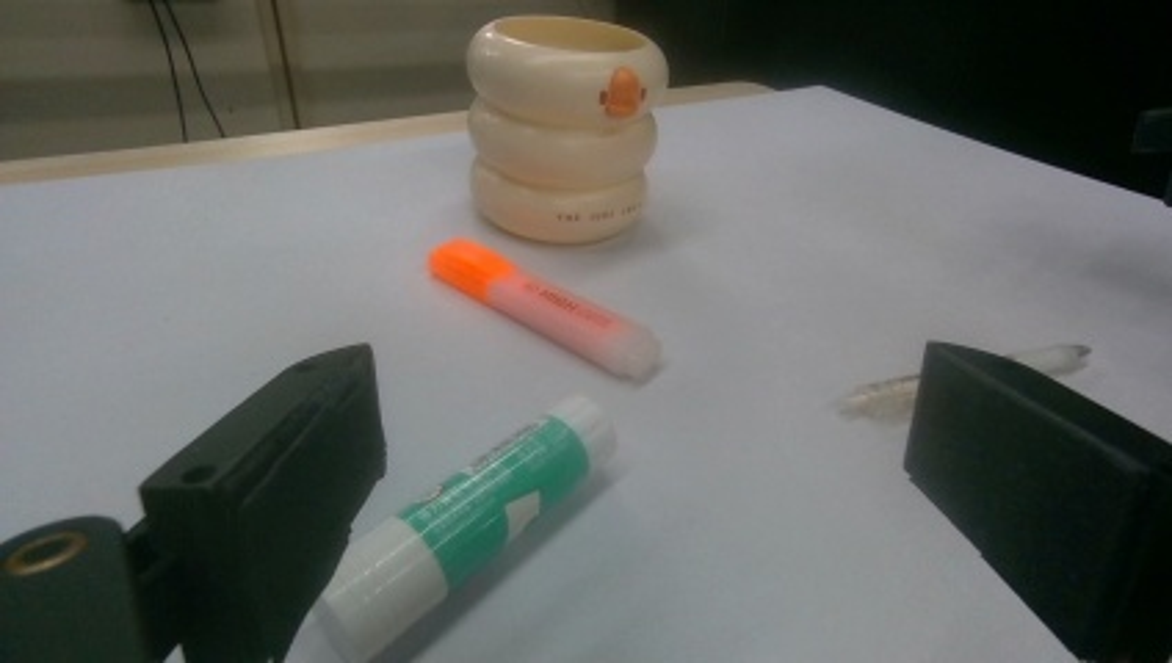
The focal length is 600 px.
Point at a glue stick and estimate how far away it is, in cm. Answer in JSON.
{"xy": [471, 526], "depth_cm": 16.0}
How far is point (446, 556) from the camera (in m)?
0.15
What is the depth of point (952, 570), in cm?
18.9
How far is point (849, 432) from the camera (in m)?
0.23
